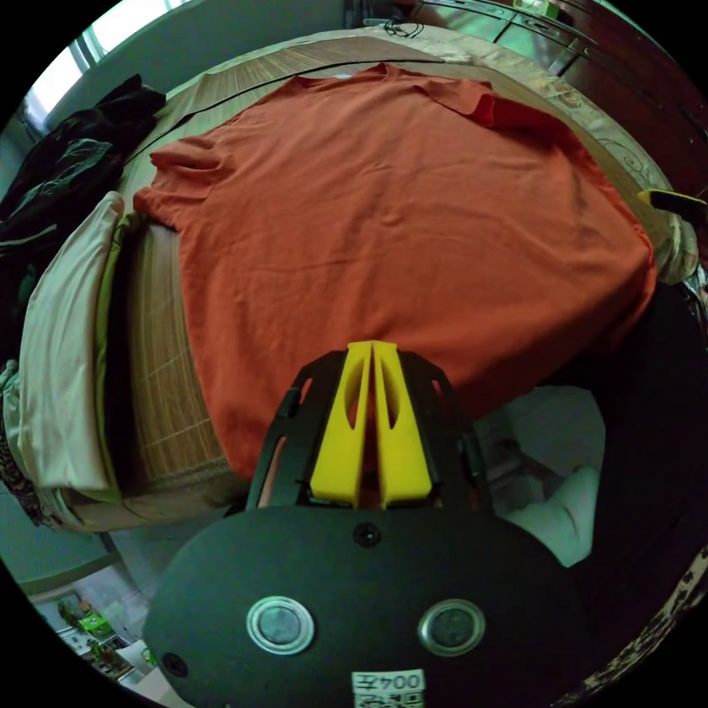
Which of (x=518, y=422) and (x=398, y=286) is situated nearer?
(x=398, y=286)

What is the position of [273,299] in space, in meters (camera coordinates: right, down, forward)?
(-0.088, -0.058, 0.246)

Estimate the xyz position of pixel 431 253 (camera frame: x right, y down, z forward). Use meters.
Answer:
(0.088, -0.115, 0.247)

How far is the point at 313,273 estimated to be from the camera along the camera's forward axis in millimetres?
251

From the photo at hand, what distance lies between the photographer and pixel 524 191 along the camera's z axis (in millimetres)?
253

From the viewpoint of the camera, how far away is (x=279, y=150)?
0.31 m

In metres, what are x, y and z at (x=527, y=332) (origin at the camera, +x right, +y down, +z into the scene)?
(0.190, -0.023, 0.218)

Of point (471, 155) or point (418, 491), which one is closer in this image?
point (418, 491)

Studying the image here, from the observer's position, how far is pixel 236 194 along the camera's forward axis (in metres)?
0.28

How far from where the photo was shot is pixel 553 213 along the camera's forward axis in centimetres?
24.1

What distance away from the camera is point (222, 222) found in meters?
0.27

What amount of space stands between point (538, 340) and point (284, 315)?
0.924ft

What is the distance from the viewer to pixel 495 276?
0.23m

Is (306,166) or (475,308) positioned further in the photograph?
(306,166)

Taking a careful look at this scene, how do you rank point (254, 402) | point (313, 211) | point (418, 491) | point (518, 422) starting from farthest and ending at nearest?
1. point (518, 422)
2. point (313, 211)
3. point (254, 402)
4. point (418, 491)

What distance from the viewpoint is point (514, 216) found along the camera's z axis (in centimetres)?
24.6

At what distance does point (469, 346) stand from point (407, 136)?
1.209 ft

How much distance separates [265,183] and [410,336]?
30.8 cm

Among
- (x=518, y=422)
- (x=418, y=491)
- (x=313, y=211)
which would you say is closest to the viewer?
(x=418, y=491)

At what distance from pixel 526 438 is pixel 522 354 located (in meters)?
0.95

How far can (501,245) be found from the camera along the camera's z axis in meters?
0.24

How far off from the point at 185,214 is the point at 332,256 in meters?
0.26

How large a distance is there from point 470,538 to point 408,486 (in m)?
0.02
